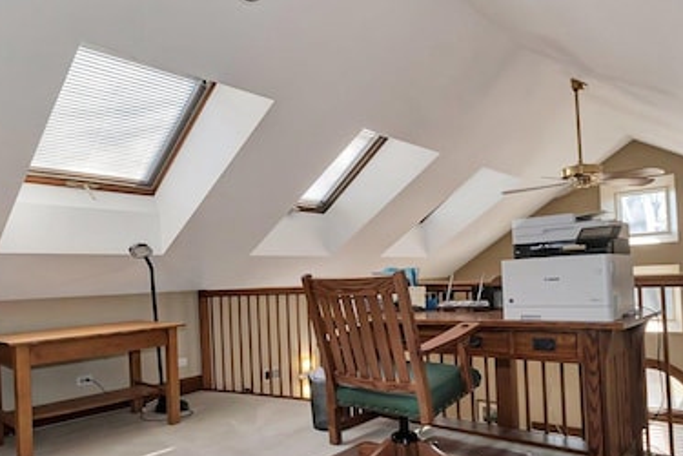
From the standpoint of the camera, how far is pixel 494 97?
4.95 metres

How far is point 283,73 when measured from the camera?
3.36 meters

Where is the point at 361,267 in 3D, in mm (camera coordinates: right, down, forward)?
(225, 468, 6499)

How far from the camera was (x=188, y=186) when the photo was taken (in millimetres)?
4005

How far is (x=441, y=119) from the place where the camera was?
4.75 m

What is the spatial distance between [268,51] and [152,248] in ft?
5.78

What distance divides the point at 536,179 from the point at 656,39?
4531mm

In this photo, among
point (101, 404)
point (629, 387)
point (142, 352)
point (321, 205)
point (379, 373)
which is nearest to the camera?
point (379, 373)

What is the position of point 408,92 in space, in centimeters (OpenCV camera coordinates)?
(50, -102, 420)

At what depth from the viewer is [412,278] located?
132 inches

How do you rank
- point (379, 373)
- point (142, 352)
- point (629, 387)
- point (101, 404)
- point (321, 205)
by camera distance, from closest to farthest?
1. point (379, 373)
2. point (629, 387)
3. point (101, 404)
4. point (142, 352)
5. point (321, 205)

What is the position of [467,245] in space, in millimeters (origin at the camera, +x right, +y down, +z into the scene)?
(1748, 251, 7796)

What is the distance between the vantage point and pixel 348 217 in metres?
5.69

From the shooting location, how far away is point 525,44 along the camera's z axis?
14.1ft

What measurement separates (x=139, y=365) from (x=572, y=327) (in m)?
3.47

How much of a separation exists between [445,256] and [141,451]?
5196 millimetres

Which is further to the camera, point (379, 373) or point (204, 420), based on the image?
point (204, 420)

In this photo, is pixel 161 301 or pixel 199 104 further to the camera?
pixel 161 301

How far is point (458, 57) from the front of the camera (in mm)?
4171

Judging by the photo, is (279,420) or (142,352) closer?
(279,420)

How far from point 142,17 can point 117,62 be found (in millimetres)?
739

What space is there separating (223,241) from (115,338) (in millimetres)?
1186

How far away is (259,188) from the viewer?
163 inches
